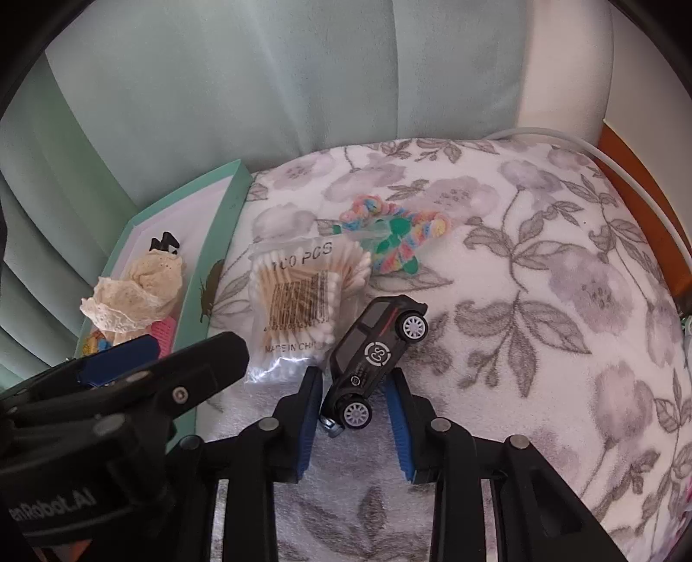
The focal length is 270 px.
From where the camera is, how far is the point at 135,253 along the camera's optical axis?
11.06 inches

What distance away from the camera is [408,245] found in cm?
15.6

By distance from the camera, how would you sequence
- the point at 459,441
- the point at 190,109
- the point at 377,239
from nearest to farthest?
the point at 459,441
the point at 377,239
the point at 190,109

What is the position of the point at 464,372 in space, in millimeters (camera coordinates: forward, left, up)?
(124, -58, -35)

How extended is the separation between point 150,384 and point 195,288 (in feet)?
0.421

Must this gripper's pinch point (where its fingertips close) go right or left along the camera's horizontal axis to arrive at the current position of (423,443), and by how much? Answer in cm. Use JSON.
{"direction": "right", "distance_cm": 2.1}

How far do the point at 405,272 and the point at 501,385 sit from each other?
88 mm

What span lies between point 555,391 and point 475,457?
0.272 ft

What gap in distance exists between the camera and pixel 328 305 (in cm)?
12.5

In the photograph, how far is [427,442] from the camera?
2.88 inches

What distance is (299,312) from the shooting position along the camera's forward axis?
12.6 centimetres

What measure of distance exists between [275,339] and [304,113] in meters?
0.221

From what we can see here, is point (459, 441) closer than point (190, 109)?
Yes

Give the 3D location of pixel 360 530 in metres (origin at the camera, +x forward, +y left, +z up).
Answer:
(0.096, -0.004, -0.112)

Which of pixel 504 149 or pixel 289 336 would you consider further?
pixel 504 149

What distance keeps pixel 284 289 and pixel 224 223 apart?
0.417 feet

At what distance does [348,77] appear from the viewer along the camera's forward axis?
0.172m

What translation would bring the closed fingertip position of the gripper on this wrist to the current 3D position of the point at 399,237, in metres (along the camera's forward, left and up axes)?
(0.028, -0.028, 0.077)

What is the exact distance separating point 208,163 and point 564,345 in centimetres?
37.4

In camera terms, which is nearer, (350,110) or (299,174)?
(350,110)

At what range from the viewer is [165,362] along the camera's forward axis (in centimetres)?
6.6

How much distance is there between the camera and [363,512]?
0.101 meters

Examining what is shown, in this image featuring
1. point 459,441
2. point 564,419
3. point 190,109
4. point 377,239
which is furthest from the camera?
point 190,109

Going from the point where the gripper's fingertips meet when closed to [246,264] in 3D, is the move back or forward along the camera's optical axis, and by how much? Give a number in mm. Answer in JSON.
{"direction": "forward", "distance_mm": 72}

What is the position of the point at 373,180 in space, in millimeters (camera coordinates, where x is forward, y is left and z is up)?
(212, -18, 107)

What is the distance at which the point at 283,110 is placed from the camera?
0.667 feet

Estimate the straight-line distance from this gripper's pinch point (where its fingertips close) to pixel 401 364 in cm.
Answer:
2.6
